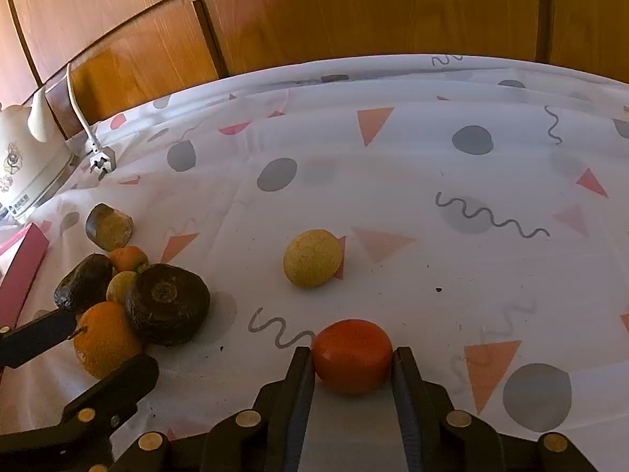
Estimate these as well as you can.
Q: If a reach ended at the pale yellow fruit located at (118, 287) instead of the small red tomato located at (352, 352), which way must the arm go to fix it, right or left?
A: right
Q: Would a gripper moving from the small red tomato located at (352, 352) to the pale yellow fruit located at (118, 287) need to go leftward in the frame?
A: yes
